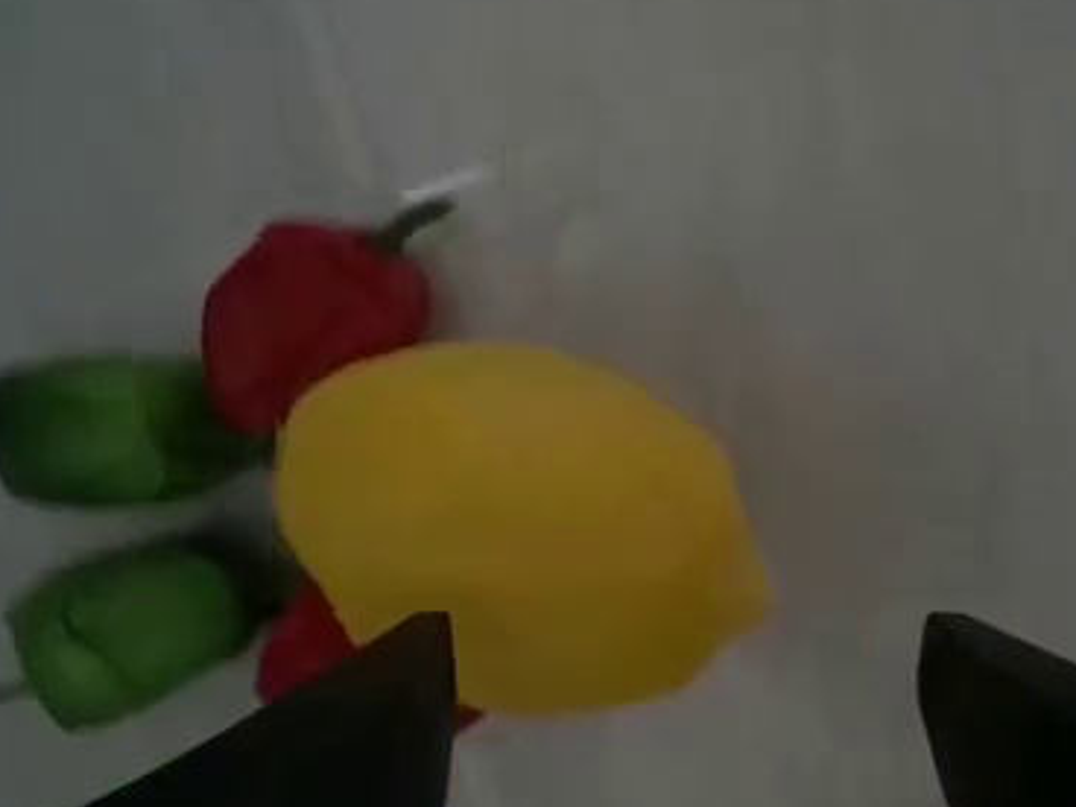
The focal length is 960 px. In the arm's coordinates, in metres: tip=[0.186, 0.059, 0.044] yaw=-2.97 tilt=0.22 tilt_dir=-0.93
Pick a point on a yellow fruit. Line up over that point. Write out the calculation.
Yellow fruit: pixel (513, 527)
Spot straight below the gripper: (700, 606)
Error right in the picture ≈ -0.023 m
Error up in the picture ≈ 0.011 m
Picture right, in the arm's axes = (cos(yaw), sin(yaw)) = (cos(-2.97), sin(-2.97)) = (-0.985, -0.171)
Picture up, in the arm's axes = (-sin(yaw), cos(yaw)) = (0.171, -0.985)
Move = error right × picture right + error up × picture up = -0.023 × (-0.985, -0.171) + 0.011 × (0.171, -0.985) = (0.025, -0.007) m
Target = tip + move = (0.186, 0.059) + (0.025, -0.007) = (0.211, 0.052) m
Length of the move = √(0.025² + (-0.007)²) = 0.026 m
Lined up already (within 0.02 m)? 0.026 ≥ 0.02, so no
